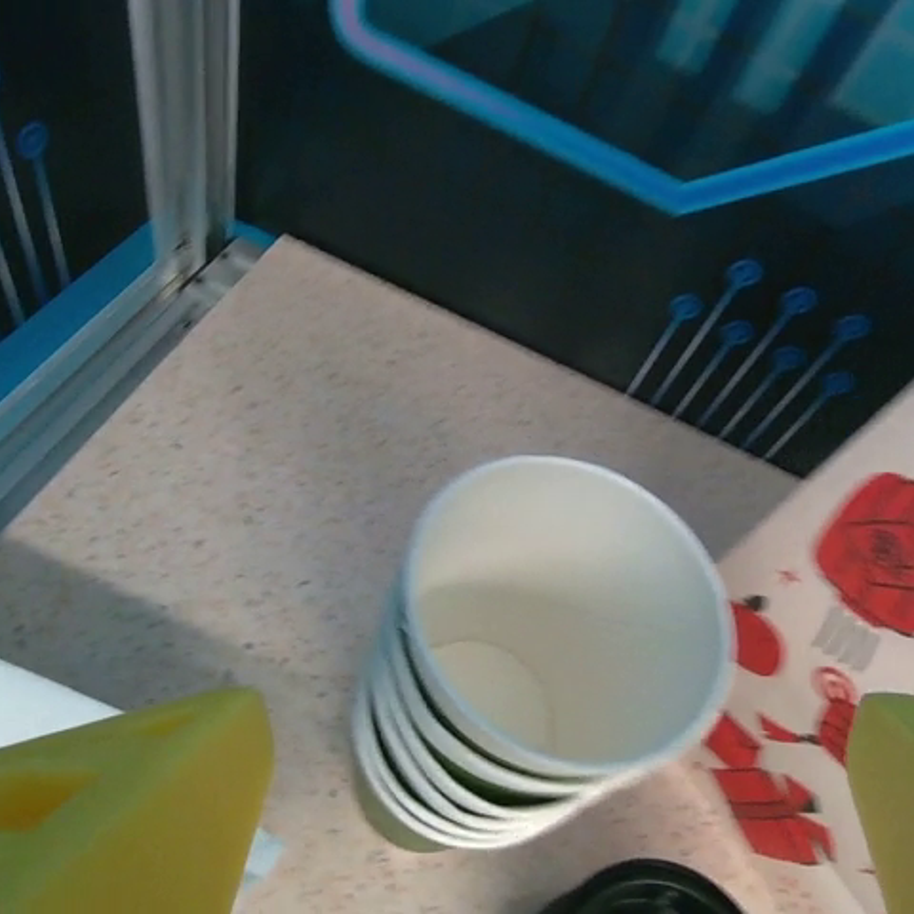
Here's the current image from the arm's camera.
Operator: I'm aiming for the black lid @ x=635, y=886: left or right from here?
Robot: right
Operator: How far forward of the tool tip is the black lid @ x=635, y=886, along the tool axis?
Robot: 108 millimeters
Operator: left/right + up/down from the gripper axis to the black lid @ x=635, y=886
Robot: 30 millimeters to the right / 199 millimeters down
